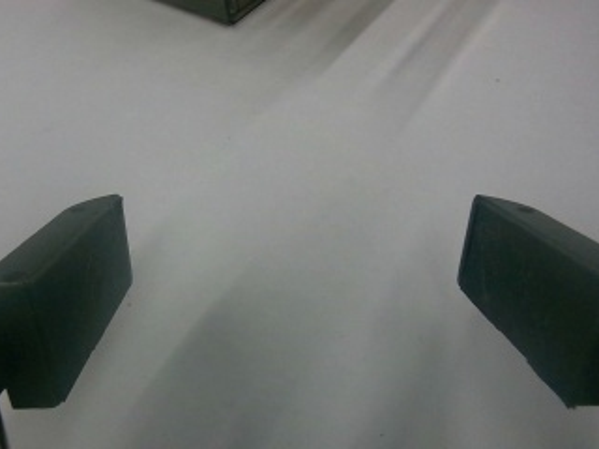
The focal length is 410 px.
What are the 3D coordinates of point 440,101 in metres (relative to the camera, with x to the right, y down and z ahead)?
(0.055, -0.048, 0.163)

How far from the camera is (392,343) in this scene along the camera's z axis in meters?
0.111

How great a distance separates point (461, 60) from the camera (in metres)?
0.178

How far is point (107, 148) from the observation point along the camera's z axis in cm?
15.6

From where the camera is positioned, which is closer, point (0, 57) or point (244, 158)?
point (244, 158)

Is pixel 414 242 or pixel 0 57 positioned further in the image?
pixel 0 57

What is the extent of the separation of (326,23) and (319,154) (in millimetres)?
87

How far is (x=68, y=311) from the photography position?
2.69 inches

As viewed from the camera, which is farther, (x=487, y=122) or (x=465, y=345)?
(x=487, y=122)

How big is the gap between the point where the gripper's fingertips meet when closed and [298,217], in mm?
23

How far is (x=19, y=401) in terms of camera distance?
63 mm

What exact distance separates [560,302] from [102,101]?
7.03 inches

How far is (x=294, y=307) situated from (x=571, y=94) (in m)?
0.137

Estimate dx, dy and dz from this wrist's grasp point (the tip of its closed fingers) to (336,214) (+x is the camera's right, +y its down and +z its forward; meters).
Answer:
(0.011, -0.005, 0.023)

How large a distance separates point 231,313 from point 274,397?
2.6 centimetres

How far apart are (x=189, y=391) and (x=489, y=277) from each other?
0.078 meters

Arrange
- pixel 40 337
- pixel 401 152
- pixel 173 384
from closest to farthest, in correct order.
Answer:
pixel 40 337
pixel 173 384
pixel 401 152

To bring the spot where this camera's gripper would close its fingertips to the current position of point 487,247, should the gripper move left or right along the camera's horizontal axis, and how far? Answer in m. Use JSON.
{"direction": "right", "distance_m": 0.039}

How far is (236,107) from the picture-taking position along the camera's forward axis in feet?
0.546

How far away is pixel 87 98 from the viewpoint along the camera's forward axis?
17.5 cm

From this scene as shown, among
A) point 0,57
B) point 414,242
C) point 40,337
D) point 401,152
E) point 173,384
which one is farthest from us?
point 0,57

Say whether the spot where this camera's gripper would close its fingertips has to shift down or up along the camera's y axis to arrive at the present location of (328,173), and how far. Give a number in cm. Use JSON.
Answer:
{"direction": "up", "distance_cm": 2.0}

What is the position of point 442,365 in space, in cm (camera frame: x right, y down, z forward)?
(3.7, 3.6, 10.7)

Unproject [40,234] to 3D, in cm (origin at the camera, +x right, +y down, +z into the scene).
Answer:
(-4.9, 0.2, 7.3)

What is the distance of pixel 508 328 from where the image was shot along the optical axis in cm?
8.5

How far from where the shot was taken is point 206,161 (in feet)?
0.493

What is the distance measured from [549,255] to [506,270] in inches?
0.44
